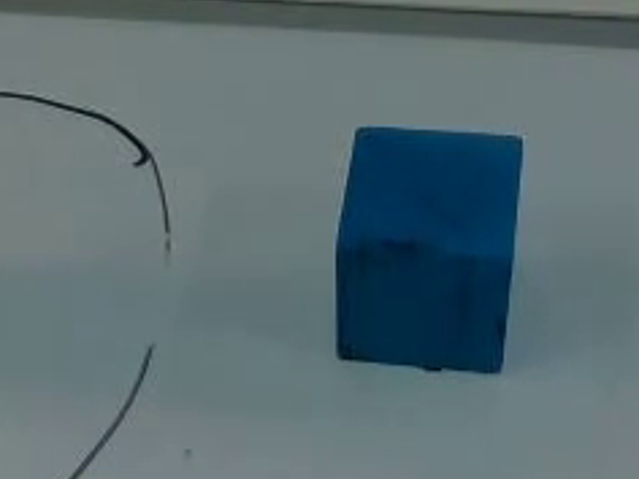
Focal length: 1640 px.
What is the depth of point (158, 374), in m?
0.485
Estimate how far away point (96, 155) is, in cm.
54.9
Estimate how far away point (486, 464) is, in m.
0.456
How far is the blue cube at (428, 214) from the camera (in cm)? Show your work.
Physical span ≈ 6.8 cm
Endpoints: (416, 365), (435, 131)
Span in the image = √((435 - 416)² + (365 - 131)²) = 235 px
Distance from the camera = focal length · physical span / span in the image = 1640 · 6.8 / 235 = 47.5 cm
